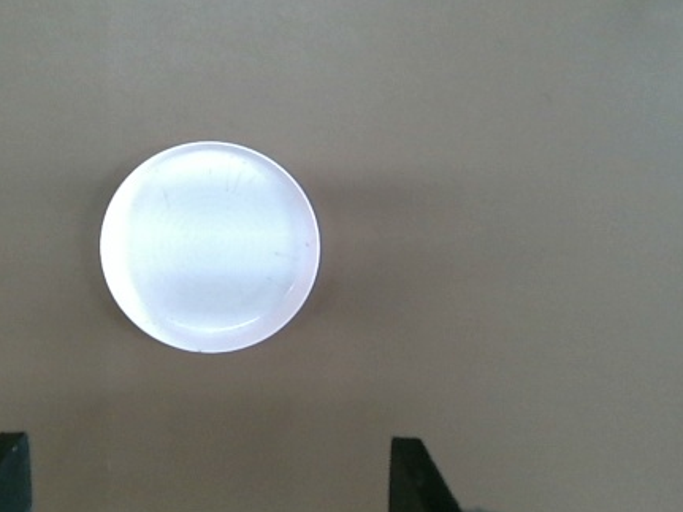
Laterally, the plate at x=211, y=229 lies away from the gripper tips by 2.4 centimeters to the left.
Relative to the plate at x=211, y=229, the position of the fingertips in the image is lower.
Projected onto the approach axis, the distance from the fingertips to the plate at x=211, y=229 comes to 37.2 centimeters.
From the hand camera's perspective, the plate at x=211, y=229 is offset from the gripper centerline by 1.6 centimeters up.
